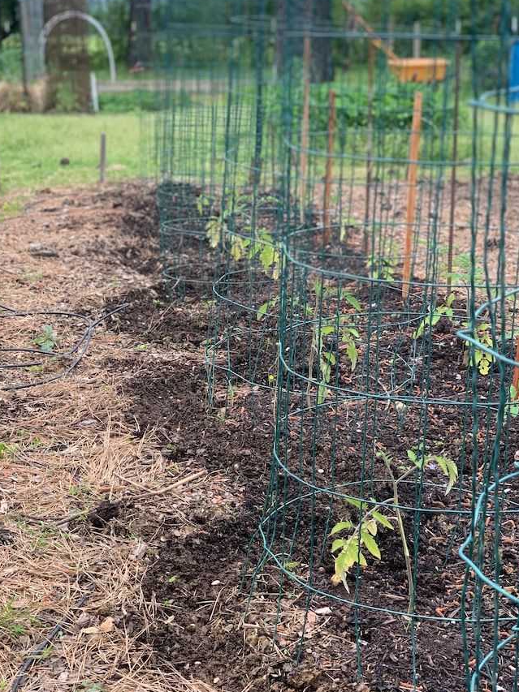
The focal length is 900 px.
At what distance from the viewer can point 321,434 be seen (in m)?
3.71

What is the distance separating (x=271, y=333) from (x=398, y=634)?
232 cm

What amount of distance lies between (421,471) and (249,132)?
4.22 meters

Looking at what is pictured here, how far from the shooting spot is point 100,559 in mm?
3035

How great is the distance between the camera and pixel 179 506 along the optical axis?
3.34m

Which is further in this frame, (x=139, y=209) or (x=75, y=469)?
(x=139, y=209)

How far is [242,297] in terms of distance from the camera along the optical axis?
5.26 meters

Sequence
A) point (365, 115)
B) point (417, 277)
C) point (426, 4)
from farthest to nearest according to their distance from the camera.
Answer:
1. point (426, 4)
2. point (365, 115)
3. point (417, 277)

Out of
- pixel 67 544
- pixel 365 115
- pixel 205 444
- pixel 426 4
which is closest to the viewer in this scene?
pixel 67 544

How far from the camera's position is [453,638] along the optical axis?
258 centimetres

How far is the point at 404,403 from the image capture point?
3.65 m

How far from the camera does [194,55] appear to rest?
30.8ft

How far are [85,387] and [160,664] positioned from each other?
2036mm

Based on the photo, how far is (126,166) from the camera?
10.9m

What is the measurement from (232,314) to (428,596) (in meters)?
2.24

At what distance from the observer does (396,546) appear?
2.97m

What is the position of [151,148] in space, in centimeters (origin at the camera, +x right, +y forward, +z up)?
(-125, 1044, 228)

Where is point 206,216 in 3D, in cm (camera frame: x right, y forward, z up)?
(-41, 705, 102)

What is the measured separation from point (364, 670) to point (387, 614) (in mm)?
258

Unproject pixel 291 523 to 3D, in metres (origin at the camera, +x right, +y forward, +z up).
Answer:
(0.11, 3.13, -0.62)

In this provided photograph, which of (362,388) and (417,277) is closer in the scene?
(362,388)

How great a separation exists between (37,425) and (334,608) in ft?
5.99

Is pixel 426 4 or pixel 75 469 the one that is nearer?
pixel 75 469
